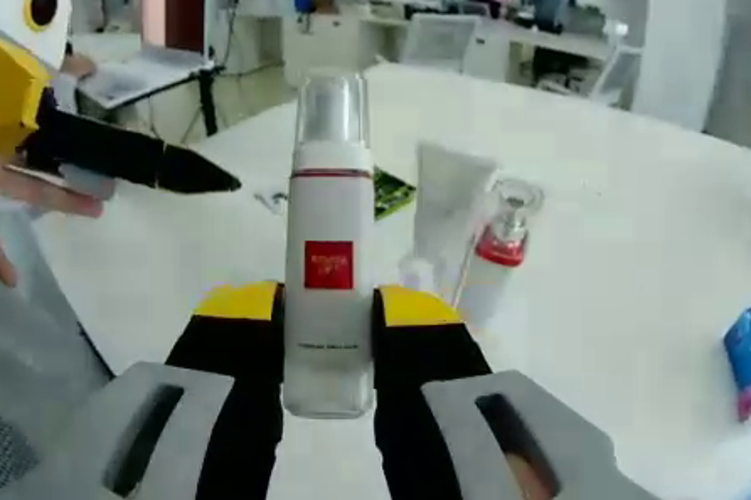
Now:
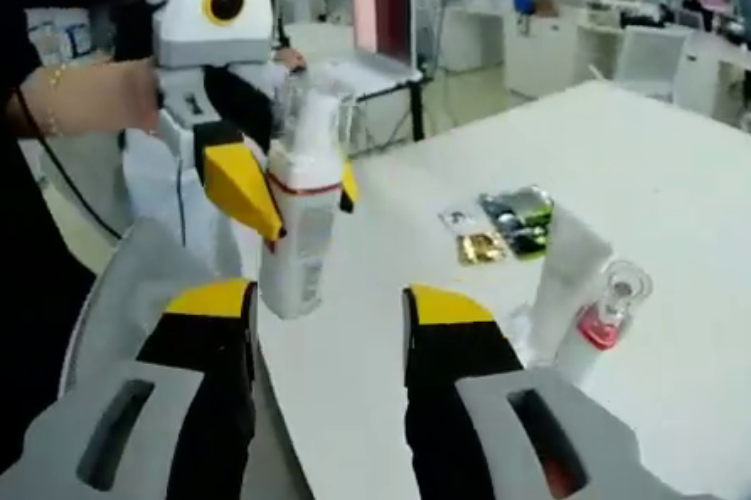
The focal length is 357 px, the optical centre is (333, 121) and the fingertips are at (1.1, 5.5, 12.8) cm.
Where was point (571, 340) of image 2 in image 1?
[474, 267]
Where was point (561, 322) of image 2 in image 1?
[456, 254]
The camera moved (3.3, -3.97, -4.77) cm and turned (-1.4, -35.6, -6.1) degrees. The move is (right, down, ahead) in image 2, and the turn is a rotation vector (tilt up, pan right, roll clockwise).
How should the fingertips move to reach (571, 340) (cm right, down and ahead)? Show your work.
Same point in image 1: (474, 267)
Lens distortion: too large to triangulate
Depth by eye ~ 18.2 cm
Right of the camera ~ 17.7 cm
Down from the camera ~ 16.3 cm
From the fingertips = (right, down, depth) - fingertips = (17.7, 16.3, 18.2) - (1.1, 5.5, 12.8) = (16.6, 10.8, 5.4) cm
Would closing now pinch that exact spot? no
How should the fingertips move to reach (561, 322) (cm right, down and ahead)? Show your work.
Same point in image 1: (456, 254)
Lens distortion: too large to triangulate
Depth by eye ~ 20.1 cm
Right of the camera ~ 17.7 cm
Down from the camera ~ 15.6 cm
From the fingertips = (right, down, depth) - fingertips = (17.7, 15.6, 20.1) - (1.1, 5.5, 12.8) = (16.6, 10.1, 7.3) cm
Would closing now pinch that exact spot? no
